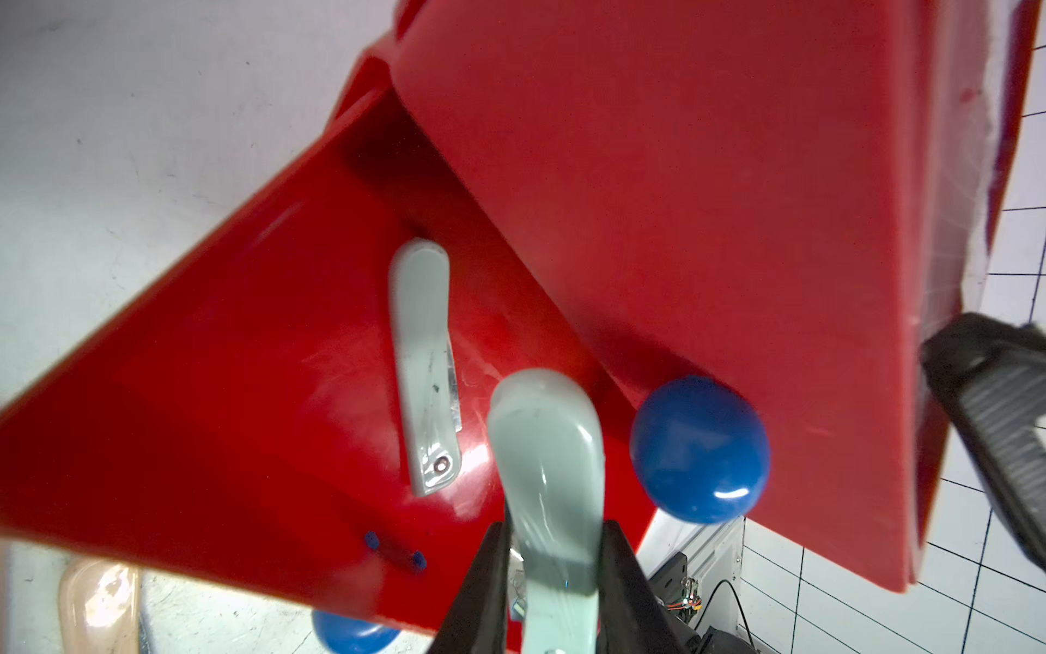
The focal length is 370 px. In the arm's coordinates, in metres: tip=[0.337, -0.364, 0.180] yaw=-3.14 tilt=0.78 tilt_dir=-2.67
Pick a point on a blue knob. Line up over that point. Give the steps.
Blue knob: pixel (699, 447)
Spot straight below the gripper: (538, 535)
Gap right in the picture ≈ 0.011 m
Gap up in the picture ≈ 0.032 m
Picture right, in the arm's axes = (cos(yaw), sin(yaw)) = (cos(-3.14), sin(-3.14)) = (-1.000, -0.002)
Picture up, in the arm's axes = (-sin(yaw), cos(yaw)) = (0.002, -1.000)
Move = gap right · picture right + gap up · picture up = 0.011 · (-1.000, -0.002) + 0.032 · (0.002, -1.000) = (-0.011, -0.032) m
New position = tip + move = (0.337, -0.364) + (-0.011, -0.032) = (0.326, -0.396) m
Length of the move = √((-0.011)² + (-0.032)²) = 0.034 m
Already lined up (within 0.02 m)? 0.034 ≥ 0.02, so no
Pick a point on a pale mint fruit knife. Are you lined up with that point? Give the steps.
Pale mint fruit knife: pixel (546, 453)
Spot straight below the gripper: (538, 535)
Gap right in the picture ≈ -0.007 m (measured parallel to the ground, though from here the point appears right of the landing spot)
Gap up in the picture ≈ 0.027 m
Picture right, in the arm's axes = (cos(yaw), sin(yaw)) = (cos(-3.14), sin(-3.14)) = (-1.000, -0.002)
Picture up, in the arm's axes = (-sin(yaw), cos(yaw)) = (0.002, -1.000)
Move = gap right · picture right + gap up · picture up = -0.007 · (-1.000, -0.002) + 0.027 · (0.002, -1.000) = (0.007, -0.027) m
New position = tip + move = (0.337, -0.364) + (0.007, -0.027) = (0.344, -0.391) m
Length of the move = √(0.007² + (-0.027)²) = 0.028 m
Lined up (within 0.02 m)? 0.028 ≥ 0.02, so no
